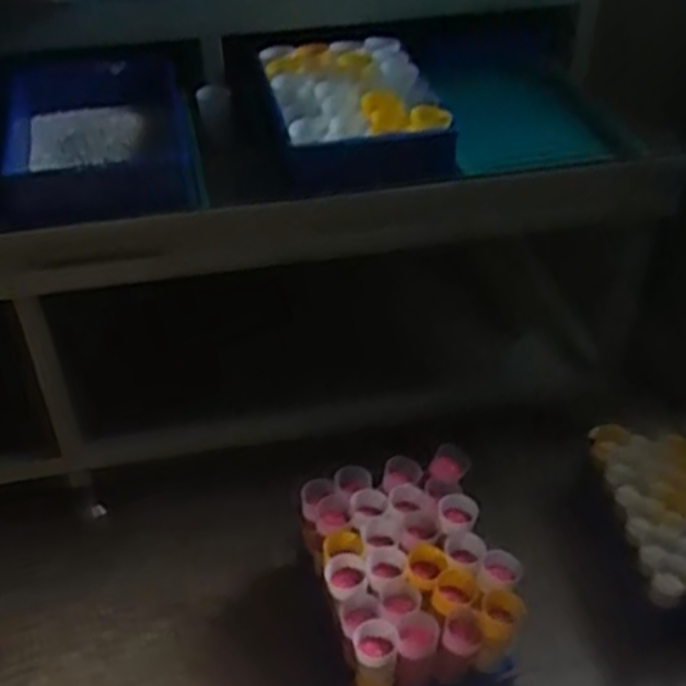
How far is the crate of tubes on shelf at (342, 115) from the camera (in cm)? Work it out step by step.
Edges: (268, 114), (451, 114)
True size: about 30.0 cm
Size in pixels = 451 - 268 = 183 px
Focal length: about 910 px
Depth = focal length * true size / size in pixels = 910 * 30.0 / 183 = 149.2 cm
